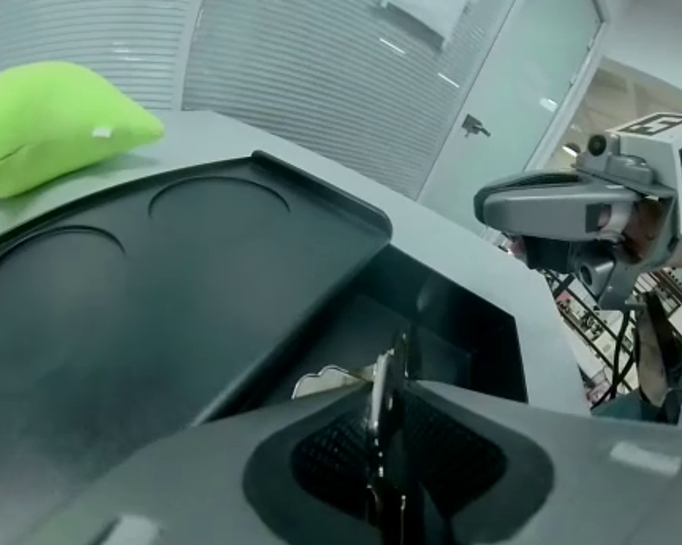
**Question:** Out of the open tray at (435, 320) and the surface at (277, 221), which one is the farther away?
**Answer:** the open tray at (435, 320)

**Question:** Distance of the surface at (198, 137) from camera < 81 cm?
**Answer:** yes

**Question:** From the camera, how far is the surface at (350, 347)?
**Answer:** 15.9 cm

**Question:** Looking at this photo, what's the depth of the surface at (461, 138)?
**Answer:** 97.0 cm

**Question:** Measure the surface at (341, 344) to the open tray at (435, 320), straight line.
**Answer:** 8.0 cm

